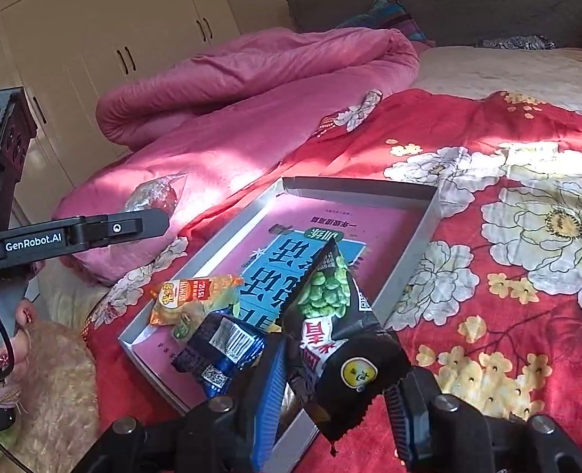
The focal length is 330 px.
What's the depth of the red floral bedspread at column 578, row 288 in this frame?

17.1 centimetres

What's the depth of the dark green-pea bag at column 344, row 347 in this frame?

10.0 centimetres

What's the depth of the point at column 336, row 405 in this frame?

9.9 centimetres

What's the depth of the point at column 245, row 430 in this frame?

7.0 centimetres

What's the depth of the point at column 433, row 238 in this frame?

29.9 centimetres

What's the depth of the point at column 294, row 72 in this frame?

79.1 centimetres

